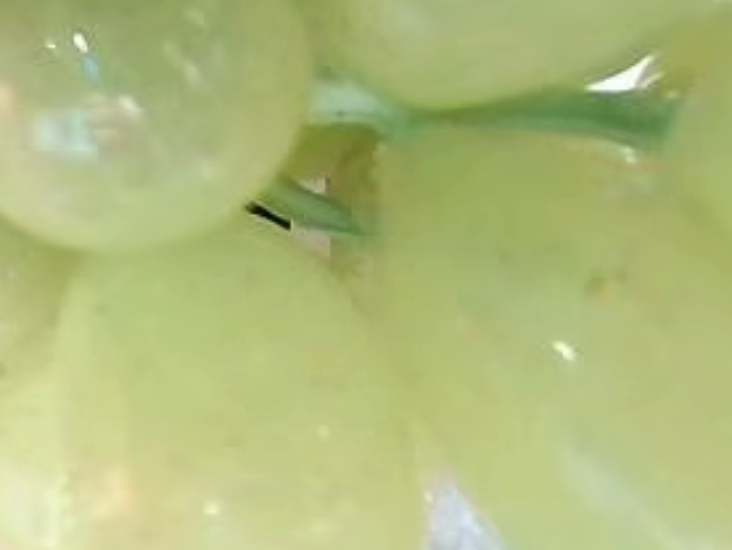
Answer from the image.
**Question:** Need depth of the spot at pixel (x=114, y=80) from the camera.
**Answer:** The distance from the camera to the spot at pixel (x=114, y=80) is 6.1 cm.

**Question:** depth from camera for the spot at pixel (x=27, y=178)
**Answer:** From where the picture was taken, the spot at pixel (x=27, y=178) is about 6.5 cm away.

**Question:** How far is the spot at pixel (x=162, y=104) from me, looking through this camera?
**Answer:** Measured from the camera, the spot at pixel (x=162, y=104) is 6.3 cm away.

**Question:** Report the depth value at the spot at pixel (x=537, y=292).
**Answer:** Seen from the camera, the spot at pixel (x=537, y=292) lies at a depth of 7.4 cm.

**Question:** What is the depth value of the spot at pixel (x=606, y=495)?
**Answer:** Judging by eye, the spot at pixel (x=606, y=495) is 7.0 cm from the camera.

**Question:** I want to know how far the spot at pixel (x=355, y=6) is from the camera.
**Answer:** Measured from the camera, the spot at pixel (x=355, y=6) is 6.9 cm away.

